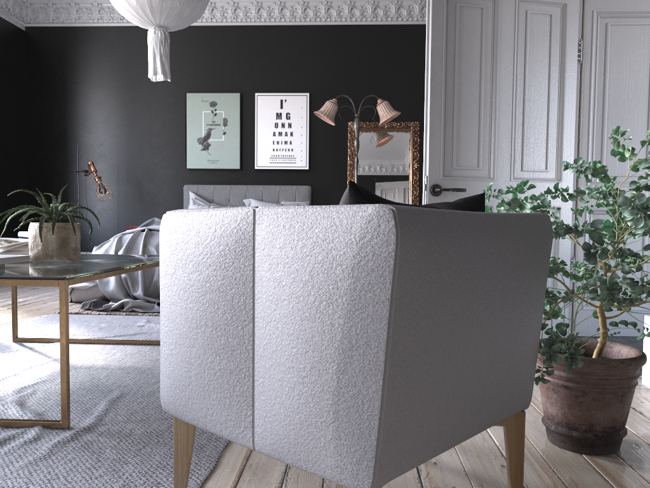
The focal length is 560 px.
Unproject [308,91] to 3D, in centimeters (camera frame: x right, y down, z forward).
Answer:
(-23, -229, 786)

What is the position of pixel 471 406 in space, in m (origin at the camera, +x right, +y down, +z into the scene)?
(0.33, 0.34, 1.27)

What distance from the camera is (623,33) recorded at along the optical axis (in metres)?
3.79

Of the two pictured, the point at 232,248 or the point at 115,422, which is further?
the point at 115,422

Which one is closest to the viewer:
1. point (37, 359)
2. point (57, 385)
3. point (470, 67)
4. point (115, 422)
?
point (115, 422)

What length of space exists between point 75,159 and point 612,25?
7.00 meters

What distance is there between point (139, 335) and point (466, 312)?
10.0 ft

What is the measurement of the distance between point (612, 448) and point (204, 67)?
7361 mm

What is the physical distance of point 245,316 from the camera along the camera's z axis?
4.16 ft

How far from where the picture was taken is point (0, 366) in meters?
2.93

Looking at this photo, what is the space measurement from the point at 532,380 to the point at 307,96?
6826 mm

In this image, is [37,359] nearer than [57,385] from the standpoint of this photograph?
No

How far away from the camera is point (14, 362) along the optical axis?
3026mm

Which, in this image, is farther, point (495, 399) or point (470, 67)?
point (470, 67)

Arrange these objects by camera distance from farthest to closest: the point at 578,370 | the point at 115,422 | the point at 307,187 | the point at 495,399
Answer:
the point at 307,187 > the point at 115,422 > the point at 578,370 > the point at 495,399

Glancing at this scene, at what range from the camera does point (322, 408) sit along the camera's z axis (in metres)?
1.11

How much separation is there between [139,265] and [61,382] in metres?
0.81

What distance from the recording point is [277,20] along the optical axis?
25.6 ft

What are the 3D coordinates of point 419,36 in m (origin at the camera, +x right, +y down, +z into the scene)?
(1.30, -3.01, 7.74)

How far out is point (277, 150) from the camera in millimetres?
7877

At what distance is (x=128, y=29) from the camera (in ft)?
26.1

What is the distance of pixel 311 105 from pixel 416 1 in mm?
1982

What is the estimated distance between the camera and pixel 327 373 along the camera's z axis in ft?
3.60
